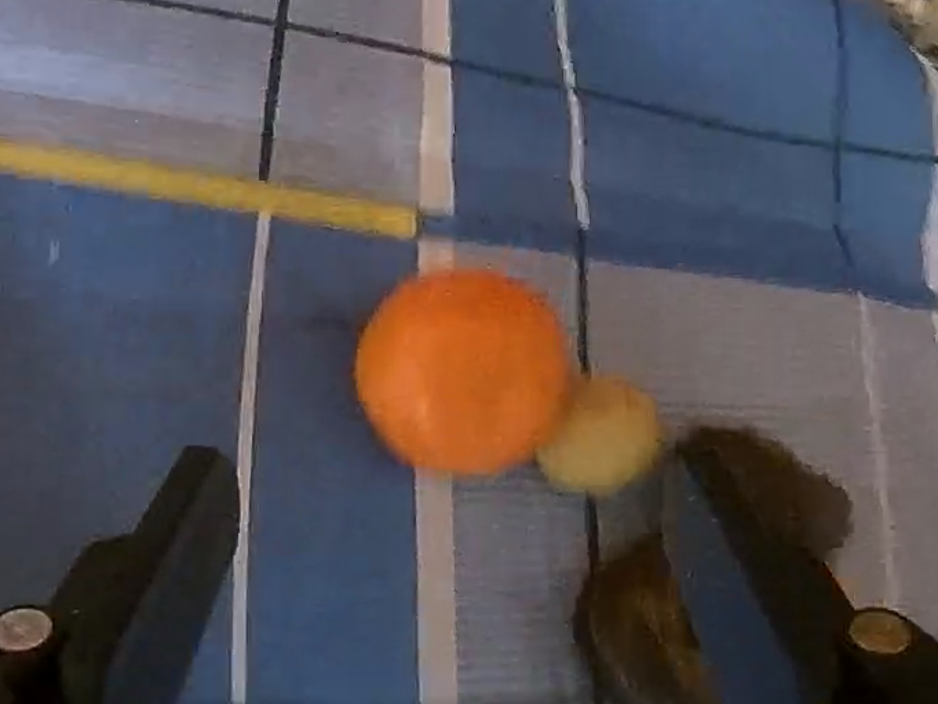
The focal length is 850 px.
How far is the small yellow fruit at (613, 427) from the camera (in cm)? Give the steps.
Physical size ≈ 2.5 cm
Edge pixels: (577, 492), (636, 389)
Apparent size = √((636 - 577)² + (492 - 389)²) = 119 px
Depth = focal length · physical size / apparent size = 850 · 2.5 / 119 = 17.9 cm
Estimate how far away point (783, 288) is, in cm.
22.5
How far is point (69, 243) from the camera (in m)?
0.165
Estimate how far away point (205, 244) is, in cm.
17.6
